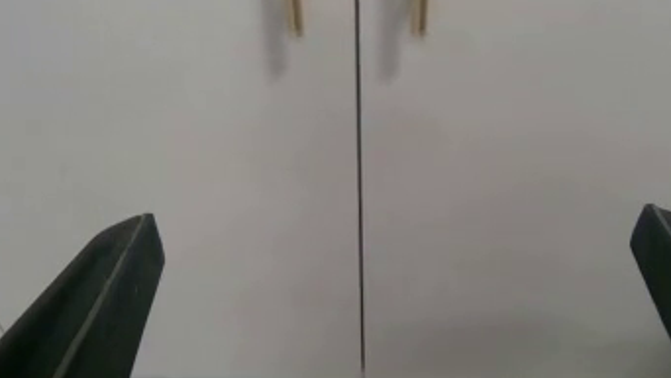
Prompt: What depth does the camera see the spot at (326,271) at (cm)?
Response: It's roughly 60.4cm from the lens.

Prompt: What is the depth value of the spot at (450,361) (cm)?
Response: Maybe 68.0cm.

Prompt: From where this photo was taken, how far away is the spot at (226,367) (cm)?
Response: Maybe 69.8cm.

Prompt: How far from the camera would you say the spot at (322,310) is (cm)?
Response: Its depth is about 63.9cm.

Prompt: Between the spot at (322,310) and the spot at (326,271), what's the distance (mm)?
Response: About 57mm, straight-line.

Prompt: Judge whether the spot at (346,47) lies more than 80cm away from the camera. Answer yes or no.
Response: No.

